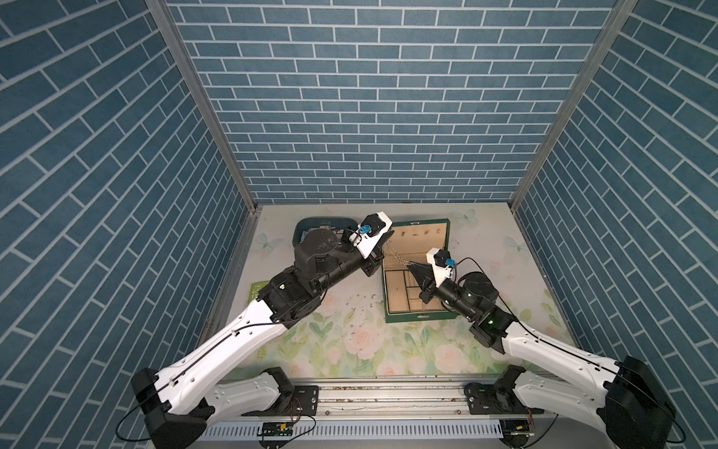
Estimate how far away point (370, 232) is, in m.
0.481
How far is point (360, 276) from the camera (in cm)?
100.6
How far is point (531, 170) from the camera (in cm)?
110.9
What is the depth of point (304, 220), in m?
1.088
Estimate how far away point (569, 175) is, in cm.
93.2
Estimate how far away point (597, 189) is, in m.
0.818
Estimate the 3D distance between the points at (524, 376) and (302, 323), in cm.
63.5
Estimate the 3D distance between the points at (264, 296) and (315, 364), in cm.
45.8
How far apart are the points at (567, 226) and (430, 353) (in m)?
0.631
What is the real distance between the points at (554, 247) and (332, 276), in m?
0.892
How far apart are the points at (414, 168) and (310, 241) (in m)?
0.769
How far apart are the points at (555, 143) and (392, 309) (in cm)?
83.8
